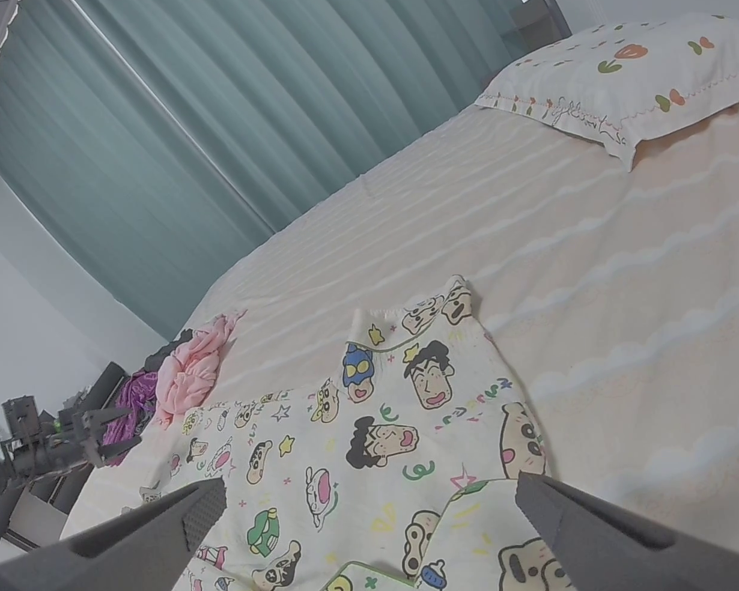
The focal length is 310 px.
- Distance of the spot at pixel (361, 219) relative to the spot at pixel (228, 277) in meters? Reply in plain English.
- approx 0.93 m
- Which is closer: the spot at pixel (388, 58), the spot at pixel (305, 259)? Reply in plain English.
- Looks like the spot at pixel (305, 259).
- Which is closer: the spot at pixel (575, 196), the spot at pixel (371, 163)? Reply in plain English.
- The spot at pixel (575, 196), I think.
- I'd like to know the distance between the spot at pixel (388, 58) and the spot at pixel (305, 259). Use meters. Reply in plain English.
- ~1.07 m
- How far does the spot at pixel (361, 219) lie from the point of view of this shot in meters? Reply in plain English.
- Somewhere near 0.74 m.
